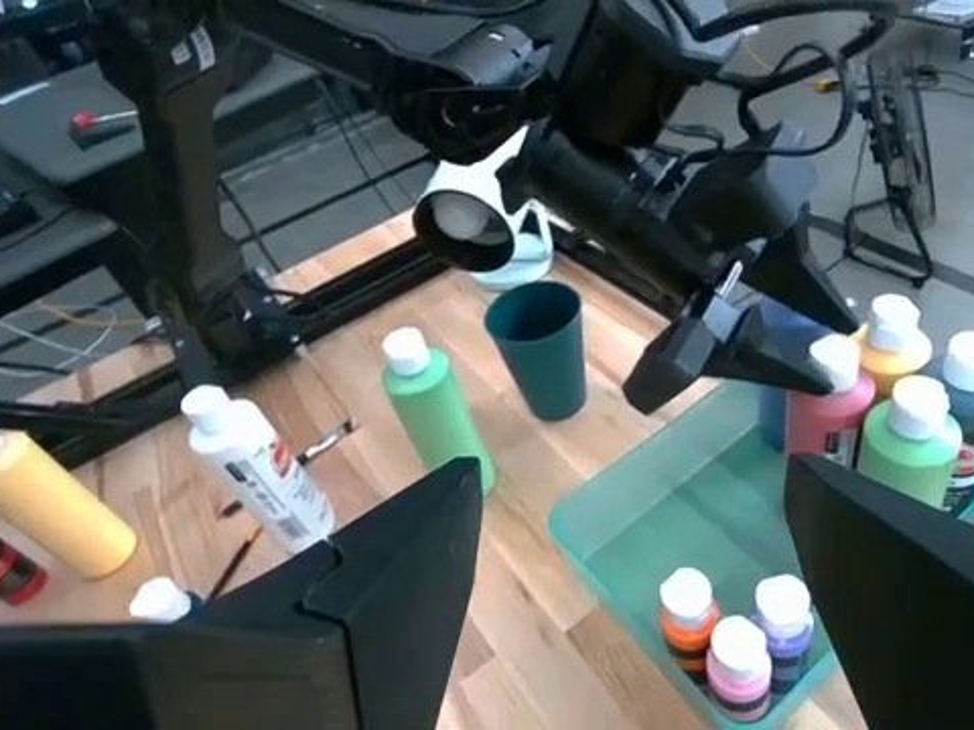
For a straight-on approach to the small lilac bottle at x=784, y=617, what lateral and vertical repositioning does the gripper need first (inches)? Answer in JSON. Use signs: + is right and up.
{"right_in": 3.6, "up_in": -7.1}

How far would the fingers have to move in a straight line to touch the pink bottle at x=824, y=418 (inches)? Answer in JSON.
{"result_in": 12.1}

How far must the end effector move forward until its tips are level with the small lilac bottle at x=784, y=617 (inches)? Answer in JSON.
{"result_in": 6.7}

